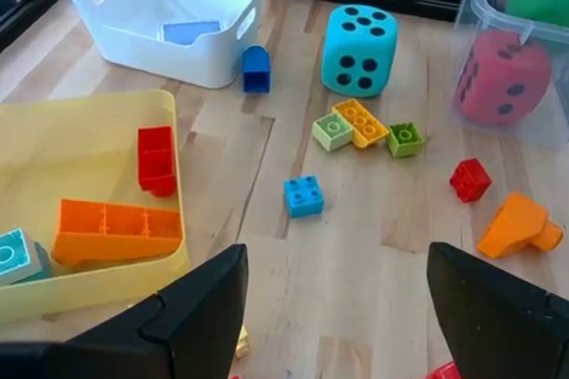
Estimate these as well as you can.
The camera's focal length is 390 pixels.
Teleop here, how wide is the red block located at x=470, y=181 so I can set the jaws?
3.4 cm
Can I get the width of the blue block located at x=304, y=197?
3.6 cm
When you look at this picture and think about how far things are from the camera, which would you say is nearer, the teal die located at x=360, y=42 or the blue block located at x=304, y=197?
the blue block
